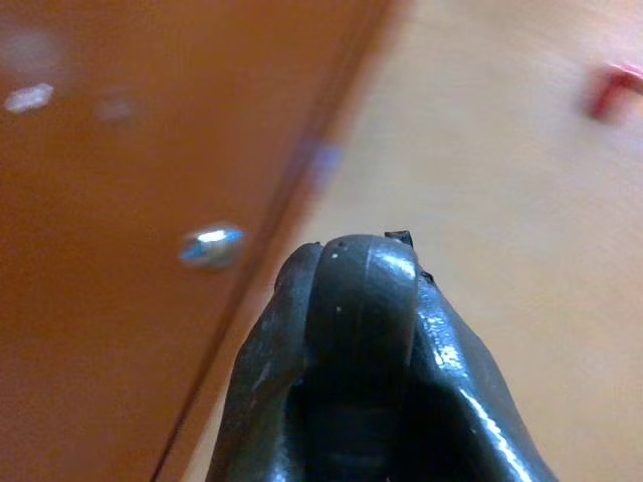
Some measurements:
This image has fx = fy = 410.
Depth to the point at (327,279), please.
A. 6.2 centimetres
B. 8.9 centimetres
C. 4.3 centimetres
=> A. 6.2 centimetres
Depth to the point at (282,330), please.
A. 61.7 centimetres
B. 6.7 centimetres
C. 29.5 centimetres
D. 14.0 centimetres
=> B. 6.7 centimetres
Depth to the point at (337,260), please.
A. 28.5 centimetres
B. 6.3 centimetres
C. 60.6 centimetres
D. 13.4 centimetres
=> B. 6.3 centimetres
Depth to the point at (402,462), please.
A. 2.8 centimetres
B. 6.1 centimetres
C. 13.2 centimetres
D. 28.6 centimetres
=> B. 6.1 centimetres
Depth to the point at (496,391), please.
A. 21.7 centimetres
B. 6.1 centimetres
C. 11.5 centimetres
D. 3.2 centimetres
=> B. 6.1 centimetres
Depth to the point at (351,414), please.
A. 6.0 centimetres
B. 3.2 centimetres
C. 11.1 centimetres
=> A. 6.0 centimetres
